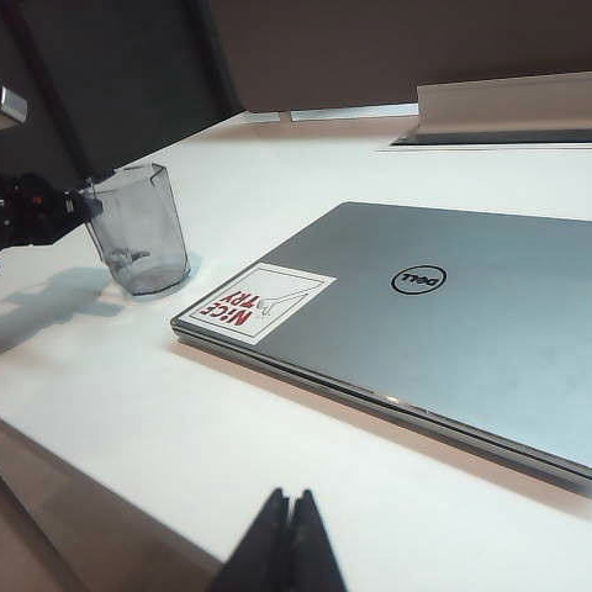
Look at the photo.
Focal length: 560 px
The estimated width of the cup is 7.7 centimeters.
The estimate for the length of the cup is 11.5 centimeters.
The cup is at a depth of 49.2 centimeters.
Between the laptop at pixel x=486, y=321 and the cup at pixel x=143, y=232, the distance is 31.0 centimeters.
